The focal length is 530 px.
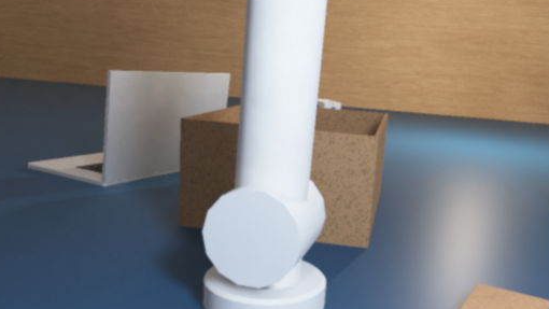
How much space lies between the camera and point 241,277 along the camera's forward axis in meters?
0.540

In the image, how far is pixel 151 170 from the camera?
1.171m

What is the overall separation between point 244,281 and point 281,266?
0.043 metres

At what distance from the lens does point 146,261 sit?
2.336 feet

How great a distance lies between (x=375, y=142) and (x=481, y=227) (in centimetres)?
31.4

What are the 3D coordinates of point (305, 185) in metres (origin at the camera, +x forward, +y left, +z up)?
(0.555, -0.032, -0.032)

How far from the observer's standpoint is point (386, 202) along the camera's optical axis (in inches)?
41.94

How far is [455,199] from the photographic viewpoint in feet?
3.678

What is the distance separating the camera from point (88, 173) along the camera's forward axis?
113.1 centimetres

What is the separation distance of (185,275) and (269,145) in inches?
9.36

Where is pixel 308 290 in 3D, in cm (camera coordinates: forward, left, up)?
(55.6, -3.6, -14.3)

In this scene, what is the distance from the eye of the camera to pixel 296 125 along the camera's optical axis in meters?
0.527

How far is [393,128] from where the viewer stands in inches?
92.81

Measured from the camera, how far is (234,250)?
538 mm

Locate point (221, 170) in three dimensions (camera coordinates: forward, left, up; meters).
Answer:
(0.831, 0.080, -0.025)
